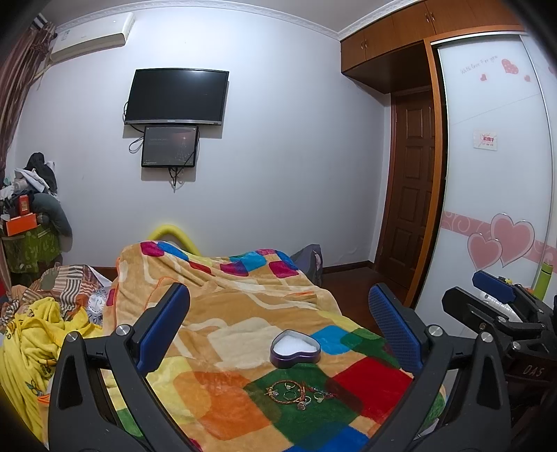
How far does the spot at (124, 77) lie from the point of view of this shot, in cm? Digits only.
100.2
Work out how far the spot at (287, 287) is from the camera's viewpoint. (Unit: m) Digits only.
0.834
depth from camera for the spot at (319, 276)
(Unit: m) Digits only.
1.687
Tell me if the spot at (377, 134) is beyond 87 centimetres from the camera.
Yep.
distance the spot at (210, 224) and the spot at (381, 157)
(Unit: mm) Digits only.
1873
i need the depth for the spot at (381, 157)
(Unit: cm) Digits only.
208.3
